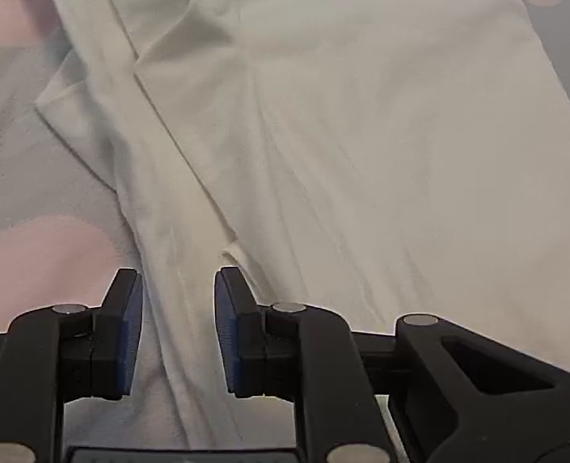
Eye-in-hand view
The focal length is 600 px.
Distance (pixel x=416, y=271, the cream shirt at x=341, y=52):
10.5 cm
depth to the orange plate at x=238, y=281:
no orange plate in view
